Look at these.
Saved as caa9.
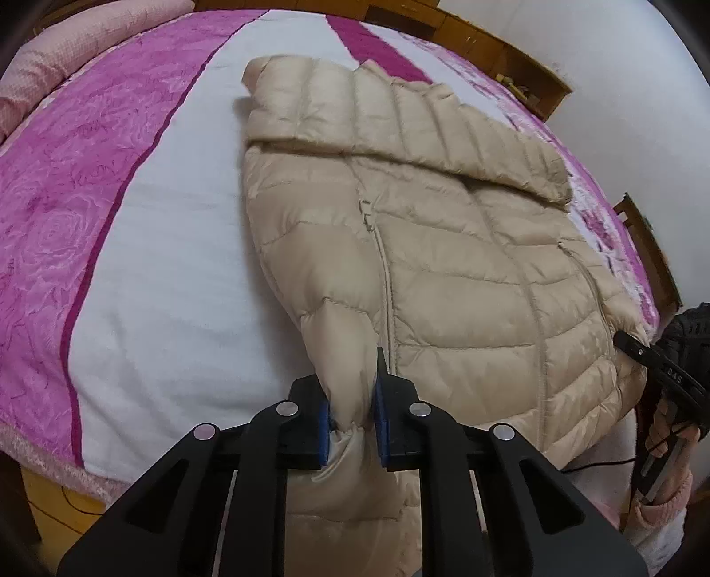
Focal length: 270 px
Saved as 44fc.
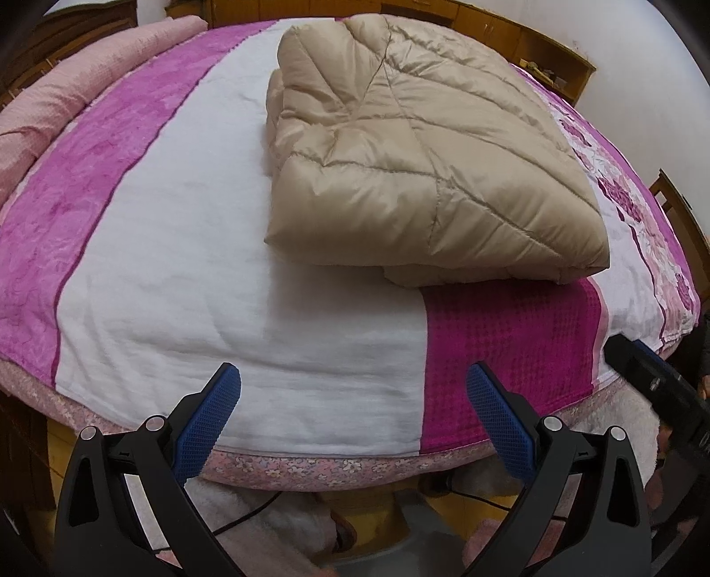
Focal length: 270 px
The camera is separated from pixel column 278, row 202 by 0.105 metres.
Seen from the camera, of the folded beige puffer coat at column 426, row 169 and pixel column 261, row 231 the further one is pixel column 261, row 231.
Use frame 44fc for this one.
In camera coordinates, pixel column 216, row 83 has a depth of 0.331 metres.
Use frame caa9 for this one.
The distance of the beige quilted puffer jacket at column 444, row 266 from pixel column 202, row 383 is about 0.159 metres.
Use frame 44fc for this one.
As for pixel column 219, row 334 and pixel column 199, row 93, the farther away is pixel column 199, row 93.
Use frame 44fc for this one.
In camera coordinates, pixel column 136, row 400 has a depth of 0.124 metres.
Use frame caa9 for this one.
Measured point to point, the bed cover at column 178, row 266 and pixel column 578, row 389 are 0.308 metres apart.
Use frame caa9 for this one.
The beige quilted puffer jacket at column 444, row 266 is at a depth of 0.171 metres.
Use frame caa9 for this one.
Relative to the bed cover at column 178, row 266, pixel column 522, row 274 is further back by 0.051 metres.
